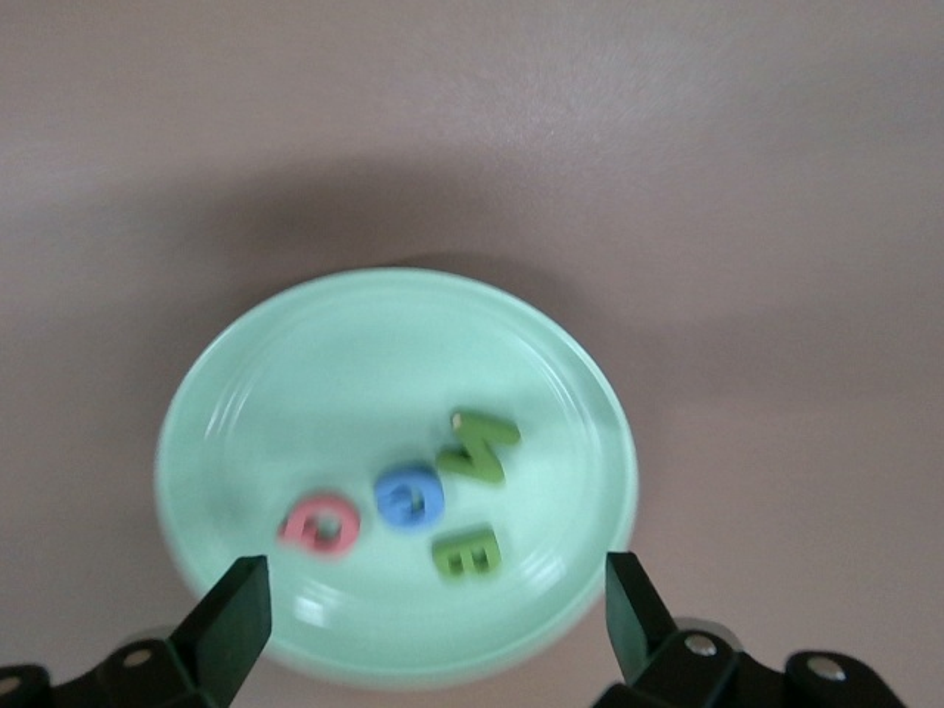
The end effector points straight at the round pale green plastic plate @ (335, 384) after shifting 4.9 centimeters left and 3.8 centimeters up.
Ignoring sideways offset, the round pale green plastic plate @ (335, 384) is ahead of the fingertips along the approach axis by 8.8 centimeters.
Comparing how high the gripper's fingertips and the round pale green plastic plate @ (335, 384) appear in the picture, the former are lower.
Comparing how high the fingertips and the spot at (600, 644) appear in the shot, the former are higher.
